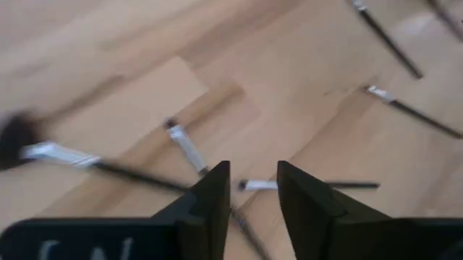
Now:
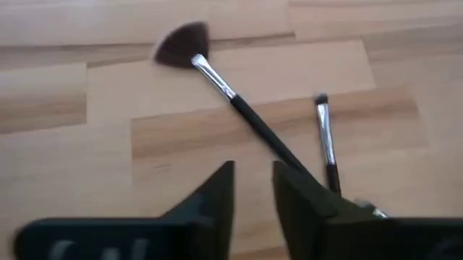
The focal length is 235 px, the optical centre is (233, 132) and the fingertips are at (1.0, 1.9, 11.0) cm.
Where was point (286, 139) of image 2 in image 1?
[160, 170]
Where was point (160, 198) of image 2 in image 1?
out of view
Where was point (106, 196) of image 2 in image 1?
out of view
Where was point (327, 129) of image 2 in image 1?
[187, 142]
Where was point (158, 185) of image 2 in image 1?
out of view
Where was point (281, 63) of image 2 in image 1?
[121, 108]
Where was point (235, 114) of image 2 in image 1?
[105, 176]
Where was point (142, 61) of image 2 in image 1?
out of view
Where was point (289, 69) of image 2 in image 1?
[131, 110]
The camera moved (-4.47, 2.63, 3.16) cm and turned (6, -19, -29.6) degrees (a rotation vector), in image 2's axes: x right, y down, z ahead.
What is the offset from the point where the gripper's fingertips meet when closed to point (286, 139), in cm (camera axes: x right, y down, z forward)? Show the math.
Match in image 1: (160, 170)
Lens distortion: small
With the camera's turn undone = (160, 170) rotated by (-6, 19, 29.6) degrees = (222, 172)
Disparity in x = 222 - 286 = -64 px
Pixels from centre = 222 - 233 = -11 px
Depth = (focal length · move right - pixels from centre · move ahead) / disparity = (235 · (-4.47) - (-11) · 3.16) / (-64) = (-1050.45 - (-34.76)) / (-64) = -1015.69 / (-64) = 15.9 cm
Right of the camera = (x - centre x) · depth / focal length = (286 - 233) · 15.9 / 235 = 3.6 cm
Down from the camera = (y - centre y) · depth / focal length = (139 - 132) · 15.9 / 235 = 0.5 cm
From the fingertips = (right, down, depth) - fingertips = (3.6, 0.5, 15.9) - (1.0, 1.9, 11.0) = (2.6, -1.4, 4.9) cm
Between the fingers? no
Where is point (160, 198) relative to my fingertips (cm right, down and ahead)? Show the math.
Match in image 1: out of view, so can't triangulate
Depth by eye ≈ 14.4 cm
Right of the camera = (x - centre x) · depth / focal length = (160 - 233) · 14.4 / 235 = -4.5 cm
Down from the camera = (y - centre y) · depth / focal length = (198 - 132) · 14.4 / 235 = 4.0 cm
From the fingertips = (right, down, depth) - fingertips = (-4.5, 4.0, 14.4) - (1.0, 1.9, 11.0) = (-5.5, 2.1, 3.4) cm
Between the fingers? no
